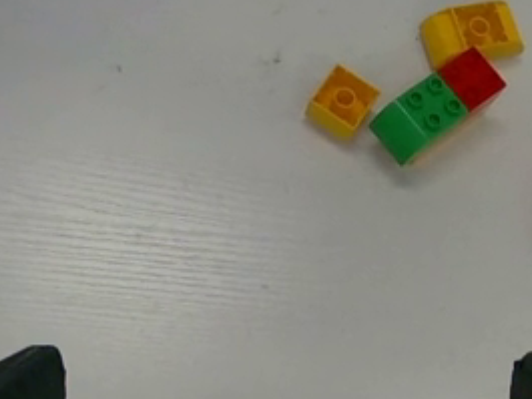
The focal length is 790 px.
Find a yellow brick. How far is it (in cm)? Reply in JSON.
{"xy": [484, 25], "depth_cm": 48.8}
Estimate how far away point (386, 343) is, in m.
0.445
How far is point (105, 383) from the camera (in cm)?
41.5
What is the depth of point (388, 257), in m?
0.459
